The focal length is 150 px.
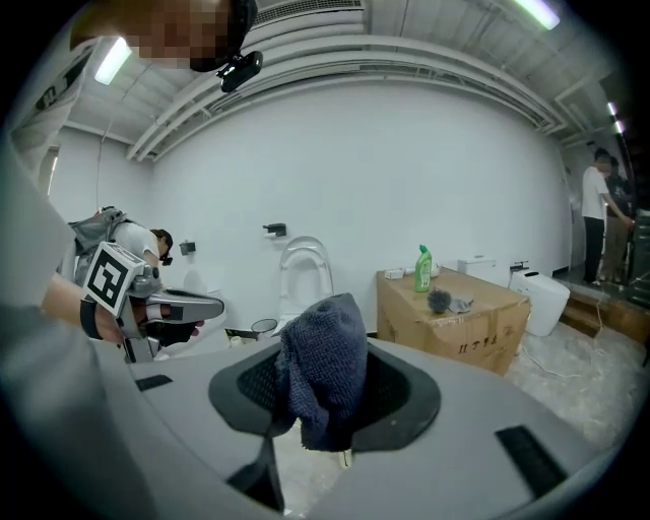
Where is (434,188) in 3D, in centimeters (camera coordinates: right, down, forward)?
(90.3, -59.9, 106.0)

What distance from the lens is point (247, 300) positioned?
4.555ft

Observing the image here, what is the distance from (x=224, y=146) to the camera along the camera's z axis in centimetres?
121.8

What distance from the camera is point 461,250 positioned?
1.091 m

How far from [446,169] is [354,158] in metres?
0.816

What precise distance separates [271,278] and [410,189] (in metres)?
1.407

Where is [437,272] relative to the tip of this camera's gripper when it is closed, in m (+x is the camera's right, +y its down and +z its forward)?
(0.759, 0.033, 0.799)

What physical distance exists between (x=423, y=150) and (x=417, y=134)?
16.9cm

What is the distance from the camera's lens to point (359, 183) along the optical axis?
1.136m

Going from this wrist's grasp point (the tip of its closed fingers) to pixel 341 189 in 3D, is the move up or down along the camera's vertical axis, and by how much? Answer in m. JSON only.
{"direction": "up", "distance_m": 0.617}

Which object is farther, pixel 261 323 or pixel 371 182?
pixel 261 323

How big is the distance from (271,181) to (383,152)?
0.977 m

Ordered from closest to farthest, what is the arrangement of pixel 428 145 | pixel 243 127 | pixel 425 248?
1. pixel 425 248
2. pixel 428 145
3. pixel 243 127

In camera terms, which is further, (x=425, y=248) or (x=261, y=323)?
(x=261, y=323)

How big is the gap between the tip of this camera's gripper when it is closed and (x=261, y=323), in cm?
151.4

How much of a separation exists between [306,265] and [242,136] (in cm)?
147.3

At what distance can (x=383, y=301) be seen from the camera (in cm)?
98.5

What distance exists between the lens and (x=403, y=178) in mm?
1085

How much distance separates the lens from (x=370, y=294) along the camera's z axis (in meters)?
1.241

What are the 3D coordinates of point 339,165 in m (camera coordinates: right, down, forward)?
(0.112, -0.775, 1.133)

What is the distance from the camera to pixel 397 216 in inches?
44.61

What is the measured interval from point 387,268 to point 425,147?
111.8 cm

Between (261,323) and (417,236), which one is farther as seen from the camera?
(261,323)

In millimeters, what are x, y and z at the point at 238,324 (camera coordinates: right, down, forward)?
(-942, 692, 1448)

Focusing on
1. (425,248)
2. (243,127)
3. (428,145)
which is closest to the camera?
(425,248)

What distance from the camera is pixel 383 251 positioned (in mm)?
1183

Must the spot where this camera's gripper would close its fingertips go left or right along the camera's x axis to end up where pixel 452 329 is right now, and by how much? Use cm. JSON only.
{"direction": "right", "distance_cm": 41.7}
